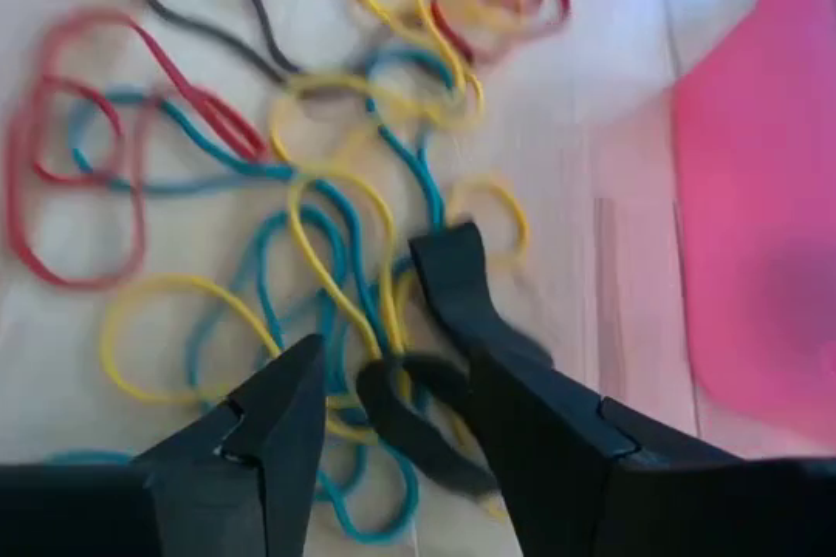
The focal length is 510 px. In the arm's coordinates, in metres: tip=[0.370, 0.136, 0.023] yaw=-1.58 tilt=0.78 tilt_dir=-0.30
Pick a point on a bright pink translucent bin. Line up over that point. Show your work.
Bright pink translucent bin: pixel (765, 124)
Going straight down, the gripper lands at: (370, 384)
Gap right in the picture: about 0.147 m
Gap up in the picture: about 0.100 m
Picture right, in the arm's axes = (cos(yaw), sin(yaw)) = (cos(-1.58), sin(-1.58)) = (-0.009, -1.000)
Picture up, in the arm's axes = (-sin(yaw), cos(yaw)) = (1.000, -0.009)
Move = gap right * picture right + gap up * picture up = 0.147 * (-0.009, -1.000) + 0.100 * (1.000, -0.009) = (0.099, -0.148) m
Target = tip + move = (0.370, 0.136) + (0.099, -0.148) = (0.469, -0.012) m
Distance to move = sqrt(0.099^2 + (-0.148)^2) = 0.178 m
Lined up to begin with (within 0.02 m)? 0.178 >= 0.02, so no
